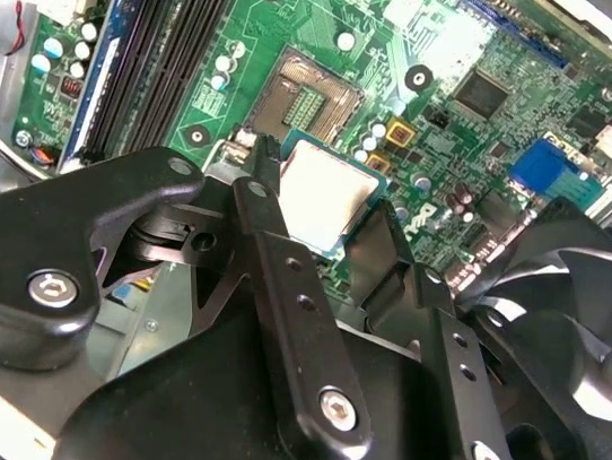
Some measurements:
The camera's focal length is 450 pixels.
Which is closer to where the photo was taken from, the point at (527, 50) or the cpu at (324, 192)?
The cpu at (324, 192)
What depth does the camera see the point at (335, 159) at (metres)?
0.142m
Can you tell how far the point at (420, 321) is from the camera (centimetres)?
10.4cm
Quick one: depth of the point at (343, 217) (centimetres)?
15.3cm
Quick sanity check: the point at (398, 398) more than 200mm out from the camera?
No
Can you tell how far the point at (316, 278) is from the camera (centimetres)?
8.8cm
